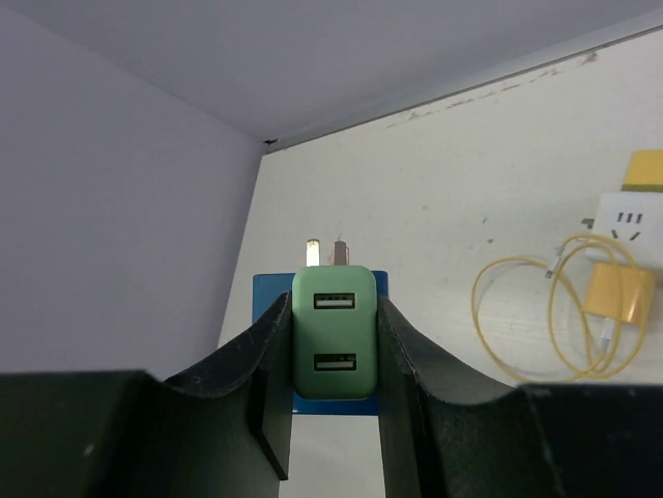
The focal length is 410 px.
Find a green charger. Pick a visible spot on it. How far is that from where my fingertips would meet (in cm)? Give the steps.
Where the fingertips would meet: pixel (336, 304), depth ≈ 14.9 cm
Green charger: pixel (335, 298), depth ≈ 12.3 cm
Ahead = object depth - fingertip depth = 12.3 - 14.9 = -2.6 cm
Right of the fingertips ≈ 0.0 cm
Down from the fingertips ≈ -0.5 cm
Total distance = √(ahead² + right² + down²) = √((-2.6)² + 0.0² + (-0.5)²) = 2.6 cm
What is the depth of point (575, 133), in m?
0.422
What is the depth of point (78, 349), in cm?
70.1
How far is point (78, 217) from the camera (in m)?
0.701
